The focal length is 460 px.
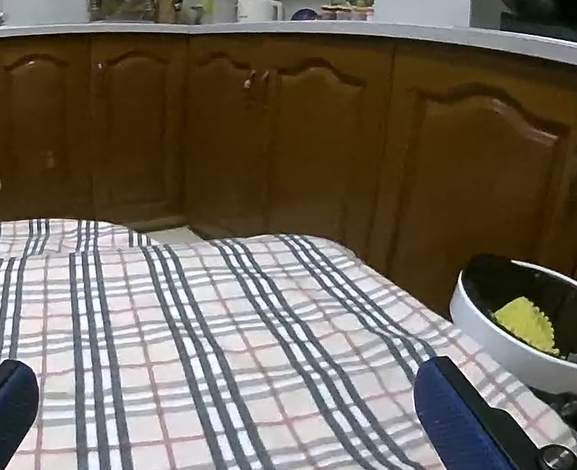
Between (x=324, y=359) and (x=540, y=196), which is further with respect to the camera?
(x=540, y=196)

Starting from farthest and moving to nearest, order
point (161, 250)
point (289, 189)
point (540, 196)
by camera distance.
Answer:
1. point (289, 189)
2. point (540, 196)
3. point (161, 250)

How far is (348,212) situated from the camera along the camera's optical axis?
3.448ft

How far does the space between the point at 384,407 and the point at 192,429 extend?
5.07 inches

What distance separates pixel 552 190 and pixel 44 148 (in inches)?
55.00

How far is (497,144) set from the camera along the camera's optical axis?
72.4 centimetres

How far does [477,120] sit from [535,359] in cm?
54.4

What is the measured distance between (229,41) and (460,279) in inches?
44.69

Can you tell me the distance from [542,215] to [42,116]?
4.533 feet

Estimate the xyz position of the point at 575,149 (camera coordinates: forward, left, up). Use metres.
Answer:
(0.610, -0.456, 0.128)

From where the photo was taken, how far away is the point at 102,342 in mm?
326

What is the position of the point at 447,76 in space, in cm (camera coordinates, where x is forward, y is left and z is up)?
(77.2, -29.7, 28.3)

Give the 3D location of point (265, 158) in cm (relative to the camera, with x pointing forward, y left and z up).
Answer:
(126.0, 6.2, 21.0)

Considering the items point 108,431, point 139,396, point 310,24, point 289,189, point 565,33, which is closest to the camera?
point 108,431

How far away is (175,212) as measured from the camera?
1.710 meters

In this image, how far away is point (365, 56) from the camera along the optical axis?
91.5 centimetres

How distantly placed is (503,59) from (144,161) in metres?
1.242

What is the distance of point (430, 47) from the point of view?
78.6 centimetres

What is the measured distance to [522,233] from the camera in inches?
28.19

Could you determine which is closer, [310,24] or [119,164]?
[310,24]

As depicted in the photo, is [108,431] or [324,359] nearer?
[108,431]

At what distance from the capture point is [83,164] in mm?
1422

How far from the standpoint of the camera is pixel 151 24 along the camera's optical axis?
1.390 m
